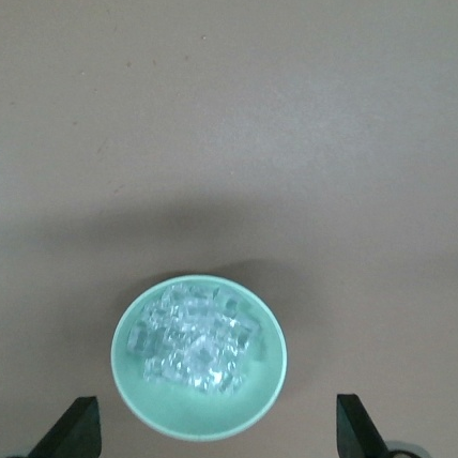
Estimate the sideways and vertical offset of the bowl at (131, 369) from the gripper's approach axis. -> 8.1 centimeters left, 5.6 centimeters down.
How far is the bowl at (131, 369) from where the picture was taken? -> 33.9 centimeters.
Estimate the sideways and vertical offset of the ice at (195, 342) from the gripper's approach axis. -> 2.9 centimeters left, 3.5 centimeters down.
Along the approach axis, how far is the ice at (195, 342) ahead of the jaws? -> 17.5 centimeters.
